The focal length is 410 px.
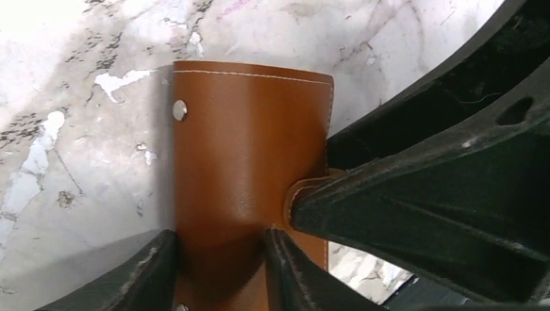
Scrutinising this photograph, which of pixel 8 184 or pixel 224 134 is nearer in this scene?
pixel 8 184

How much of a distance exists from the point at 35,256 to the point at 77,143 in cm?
3.7

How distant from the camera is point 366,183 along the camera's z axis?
0.445 feet

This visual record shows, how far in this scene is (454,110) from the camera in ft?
0.546

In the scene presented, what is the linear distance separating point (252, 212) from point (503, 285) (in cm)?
8.3

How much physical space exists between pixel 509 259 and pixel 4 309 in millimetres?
155

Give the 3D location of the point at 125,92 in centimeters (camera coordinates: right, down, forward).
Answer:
(-4.8, -2.0, 12.9)

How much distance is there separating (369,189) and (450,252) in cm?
3.4

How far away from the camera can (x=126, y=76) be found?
0.129m

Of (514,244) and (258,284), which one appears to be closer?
(514,244)

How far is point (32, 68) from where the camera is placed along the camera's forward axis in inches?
4.34

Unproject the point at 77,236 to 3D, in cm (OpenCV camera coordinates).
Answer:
(-6.3, 2.6, 12.5)

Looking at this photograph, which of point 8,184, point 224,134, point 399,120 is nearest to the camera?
point 8,184

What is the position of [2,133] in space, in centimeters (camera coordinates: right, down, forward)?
(-7.5, -0.6, 10.7)

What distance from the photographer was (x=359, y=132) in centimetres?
17.8

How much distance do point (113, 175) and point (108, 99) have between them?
25 millimetres

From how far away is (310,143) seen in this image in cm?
15.4

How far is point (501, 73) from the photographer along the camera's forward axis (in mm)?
157

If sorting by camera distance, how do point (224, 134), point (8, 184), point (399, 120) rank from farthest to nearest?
point (399, 120), point (224, 134), point (8, 184)

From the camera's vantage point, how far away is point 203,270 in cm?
14.0

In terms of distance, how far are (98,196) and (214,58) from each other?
64 mm

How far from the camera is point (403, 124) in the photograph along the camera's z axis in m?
0.173

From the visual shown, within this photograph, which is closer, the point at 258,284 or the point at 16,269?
the point at 16,269
